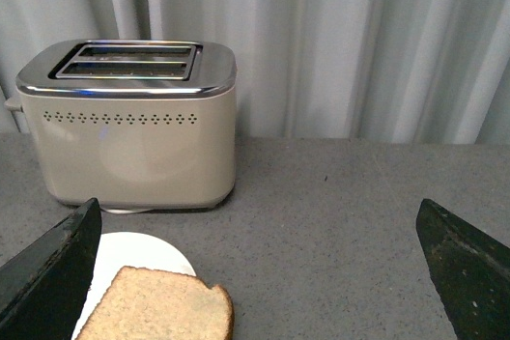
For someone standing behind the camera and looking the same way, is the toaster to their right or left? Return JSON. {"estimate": "left"}
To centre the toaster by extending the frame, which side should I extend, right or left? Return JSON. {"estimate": "left"}
